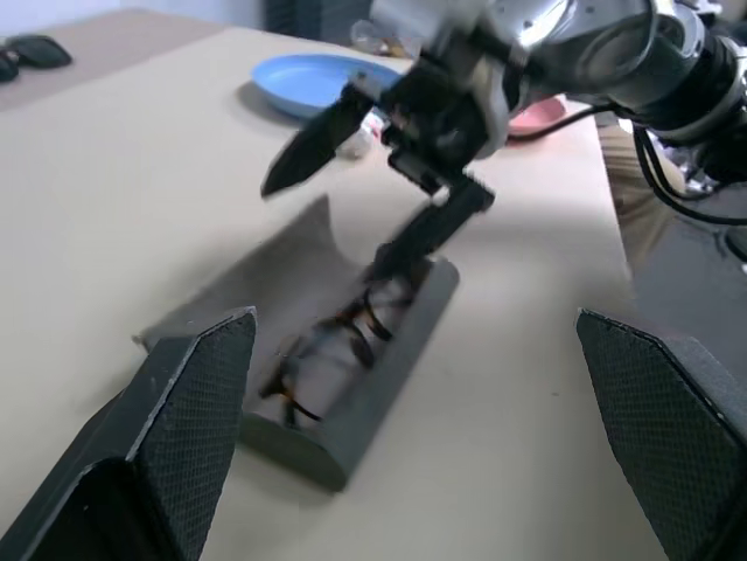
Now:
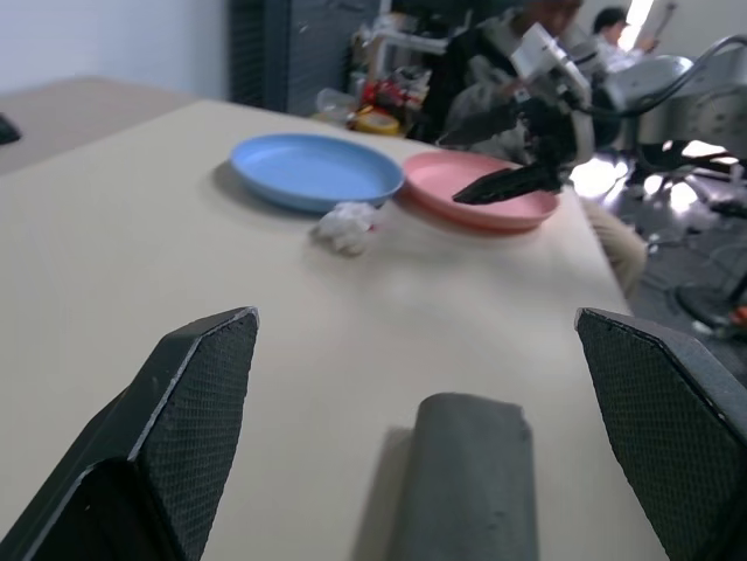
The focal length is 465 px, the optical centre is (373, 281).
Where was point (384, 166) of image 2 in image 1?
hidden
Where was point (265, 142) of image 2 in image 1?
[287, 62]
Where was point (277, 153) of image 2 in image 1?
[298, 73]
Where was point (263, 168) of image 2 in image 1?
[283, 86]
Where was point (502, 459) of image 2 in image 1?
[448, 296]
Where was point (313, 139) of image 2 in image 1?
[332, 60]
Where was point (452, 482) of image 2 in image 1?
[402, 307]
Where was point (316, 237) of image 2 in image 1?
hidden
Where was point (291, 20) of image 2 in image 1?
out of view
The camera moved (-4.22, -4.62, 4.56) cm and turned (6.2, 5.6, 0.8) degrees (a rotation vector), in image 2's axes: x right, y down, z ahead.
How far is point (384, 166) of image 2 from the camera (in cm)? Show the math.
In image 1: hidden, so can't triangulate
Depth by eye ≈ 55.2 cm
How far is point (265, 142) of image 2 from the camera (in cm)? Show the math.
In image 1: (287, 62)
Lens distortion: small
Without the rotation = (287, 62) rotated by (-6.2, -5.6, -0.8) degrees = (241, 118)
Parallax in x = 241 - 265 = -24 px
Pixels from centre = 241 - 373 = -132 px
Depth = (focal length · move right - pixels from centre · move ahead) / parallax = (465 · (-4.22) - (-132) · 4.56) / (-24) = (-1962.3 - (-601.92)) / (-24) = -1360.38 / (-24) = 56.7 cm
